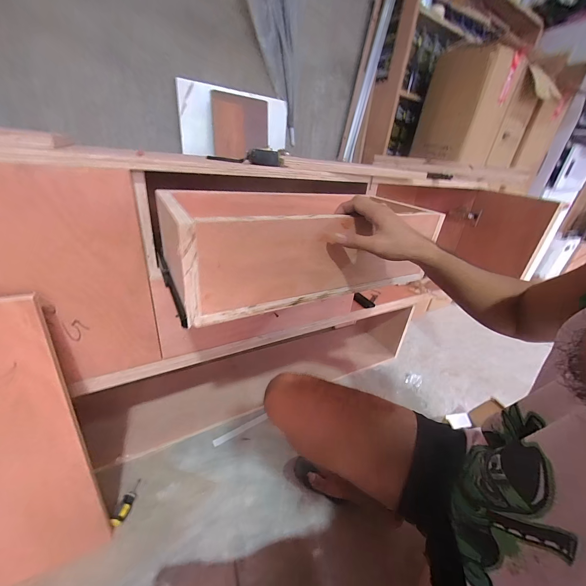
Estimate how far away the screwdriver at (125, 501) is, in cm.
66.5
